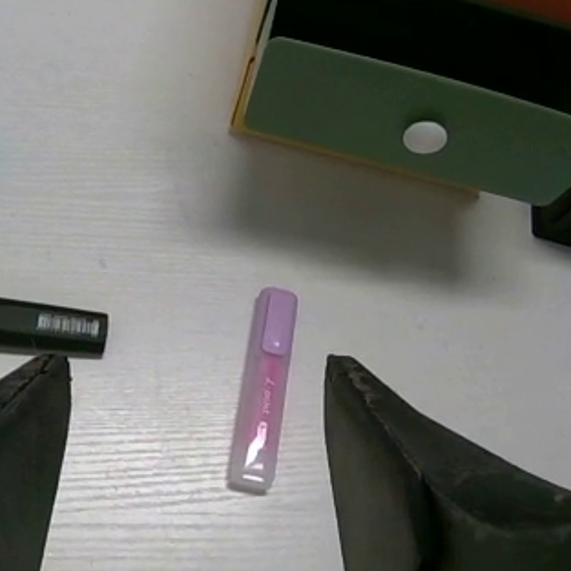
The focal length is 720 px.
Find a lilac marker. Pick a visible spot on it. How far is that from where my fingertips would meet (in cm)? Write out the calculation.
Where the fingertips would meet: at (194, 370), depth ≈ 14.9 cm
Lilac marker: at (276, 309), depth ≈ 41.8 cm
Forward = object depth - fingertip depth = 41.8 - 14.9 = 26.9 cm
Right of the fingertips ≈ 3.8 cm
Down from the fingertips ≈ -0.5 cm
Distance = √(forward² + right² + down²) = √(26.9² + 3.8² + (-0.5)²) = 27.2 cm
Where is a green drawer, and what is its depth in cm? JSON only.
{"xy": [539, 77], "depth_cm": 40.9}
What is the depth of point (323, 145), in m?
0.392
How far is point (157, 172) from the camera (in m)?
0.463
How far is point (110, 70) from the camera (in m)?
0.493
